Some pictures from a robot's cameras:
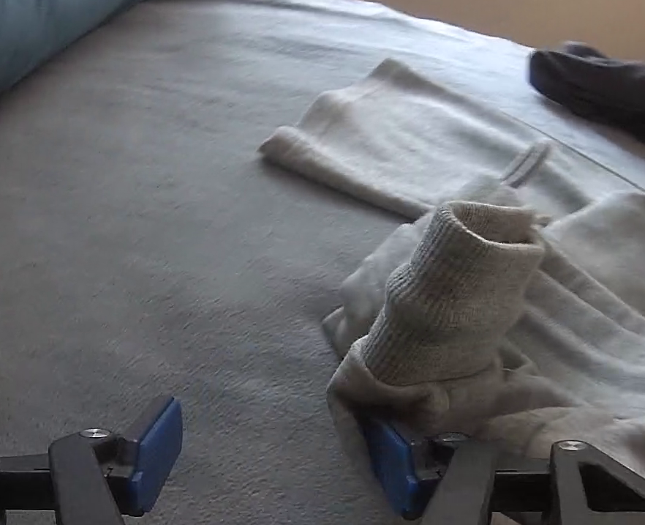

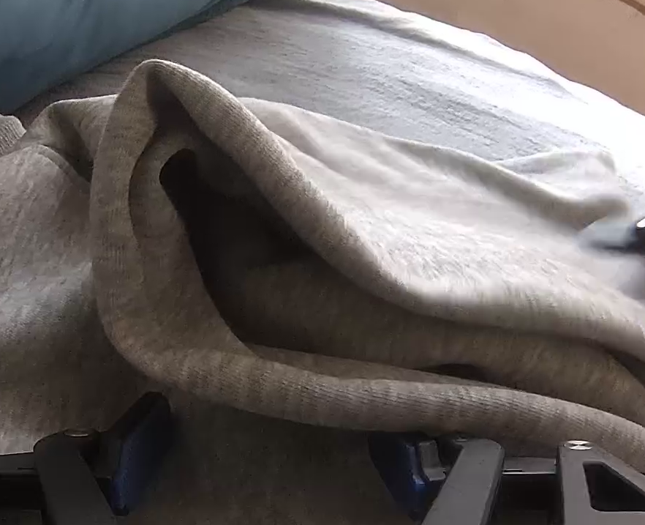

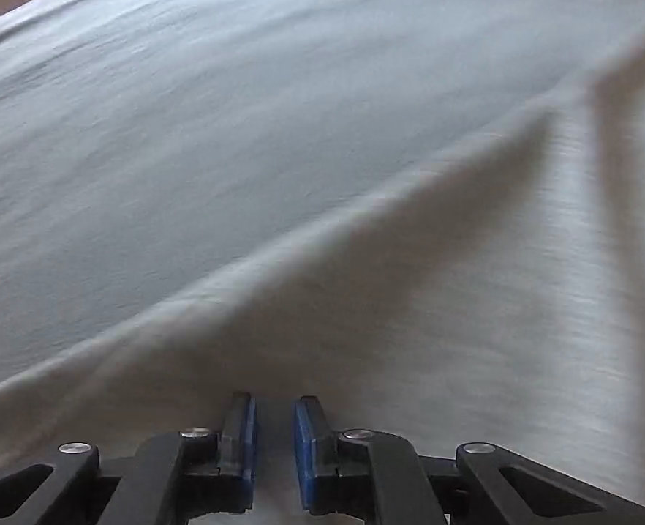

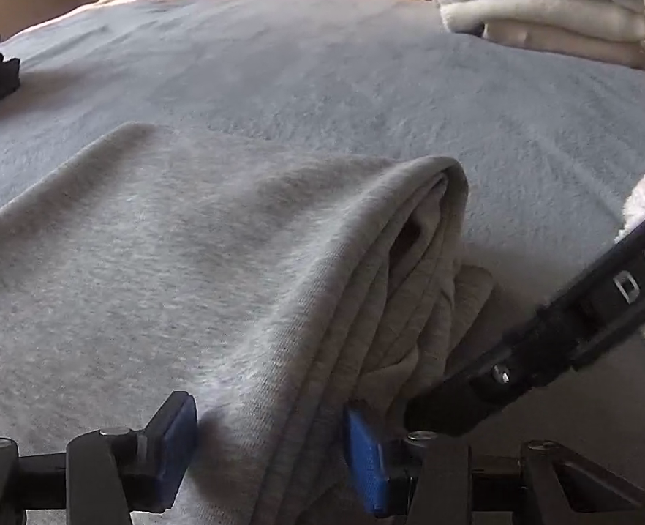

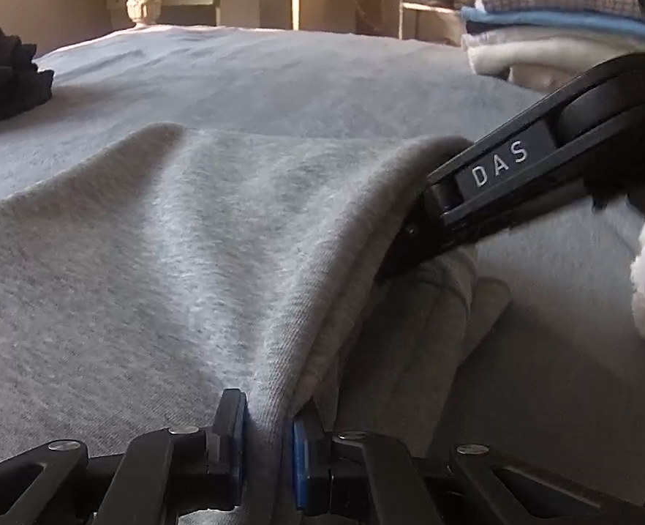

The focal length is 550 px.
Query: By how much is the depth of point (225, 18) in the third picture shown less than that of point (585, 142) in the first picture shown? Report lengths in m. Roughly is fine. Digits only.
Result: 0.07
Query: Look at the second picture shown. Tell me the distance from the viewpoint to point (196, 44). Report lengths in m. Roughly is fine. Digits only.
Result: 0.37
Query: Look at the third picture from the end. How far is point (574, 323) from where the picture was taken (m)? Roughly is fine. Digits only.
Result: 0.18
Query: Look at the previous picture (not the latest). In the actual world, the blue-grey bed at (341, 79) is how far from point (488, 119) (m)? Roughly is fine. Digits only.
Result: 0.16
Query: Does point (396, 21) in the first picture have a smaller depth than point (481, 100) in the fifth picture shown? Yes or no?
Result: no
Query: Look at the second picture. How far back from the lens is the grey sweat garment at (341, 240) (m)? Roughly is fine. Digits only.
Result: 0.11
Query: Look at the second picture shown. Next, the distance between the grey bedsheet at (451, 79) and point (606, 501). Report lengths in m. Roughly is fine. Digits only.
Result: 0.42
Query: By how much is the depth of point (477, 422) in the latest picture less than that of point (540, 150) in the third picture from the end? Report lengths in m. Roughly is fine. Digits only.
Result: 0.04
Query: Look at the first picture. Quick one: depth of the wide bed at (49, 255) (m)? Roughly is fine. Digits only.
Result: 0.24
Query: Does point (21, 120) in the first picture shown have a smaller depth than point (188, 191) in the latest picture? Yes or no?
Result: no
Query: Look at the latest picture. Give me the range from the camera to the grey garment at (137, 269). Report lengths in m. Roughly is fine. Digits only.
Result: 0.21
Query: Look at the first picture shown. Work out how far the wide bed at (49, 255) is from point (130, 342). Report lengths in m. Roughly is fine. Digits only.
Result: 0.07
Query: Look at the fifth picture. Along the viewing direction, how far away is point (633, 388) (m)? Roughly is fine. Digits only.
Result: 0.24
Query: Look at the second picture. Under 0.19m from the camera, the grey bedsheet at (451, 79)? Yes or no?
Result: no
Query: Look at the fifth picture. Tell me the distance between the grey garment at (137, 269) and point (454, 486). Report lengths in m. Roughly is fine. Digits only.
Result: 0.16
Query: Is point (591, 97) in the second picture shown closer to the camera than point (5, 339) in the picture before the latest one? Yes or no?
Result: no
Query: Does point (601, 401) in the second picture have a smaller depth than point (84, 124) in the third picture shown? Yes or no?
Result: yes
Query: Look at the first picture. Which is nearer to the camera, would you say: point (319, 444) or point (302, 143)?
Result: point (319, 444)
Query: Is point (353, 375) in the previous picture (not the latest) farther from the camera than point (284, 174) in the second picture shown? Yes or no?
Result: yes
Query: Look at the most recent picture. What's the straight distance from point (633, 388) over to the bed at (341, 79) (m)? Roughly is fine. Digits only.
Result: 0.55
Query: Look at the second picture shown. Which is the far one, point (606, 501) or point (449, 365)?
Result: point (449, 365)
